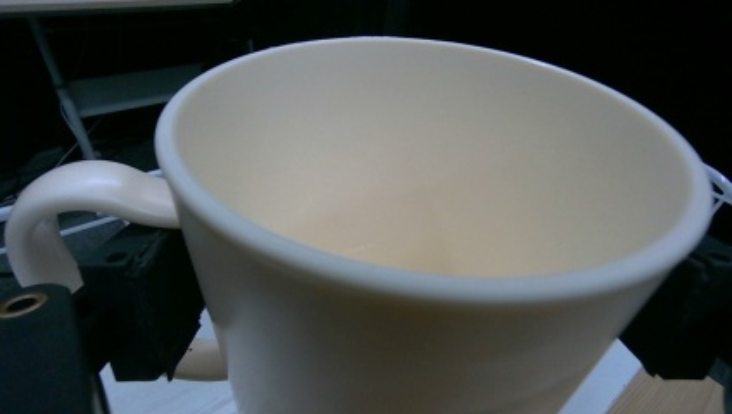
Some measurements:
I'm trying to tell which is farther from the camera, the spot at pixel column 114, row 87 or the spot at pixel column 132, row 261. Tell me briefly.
I'd go with the spot at pixel column 114, row 87.

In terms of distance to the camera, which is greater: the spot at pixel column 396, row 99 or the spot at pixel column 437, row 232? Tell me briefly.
The spot at pixel column 437, row 232 sits farther back.

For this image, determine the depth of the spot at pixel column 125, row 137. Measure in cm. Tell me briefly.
The camera is 188.9 cm from the spot at pixel column 125, row 137.

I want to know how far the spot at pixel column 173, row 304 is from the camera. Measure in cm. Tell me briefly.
Maybe 7.6 cm.

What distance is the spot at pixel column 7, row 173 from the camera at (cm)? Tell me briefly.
About 156.4 cm.

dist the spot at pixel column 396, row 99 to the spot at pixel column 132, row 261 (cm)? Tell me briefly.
approx 9.3 cm

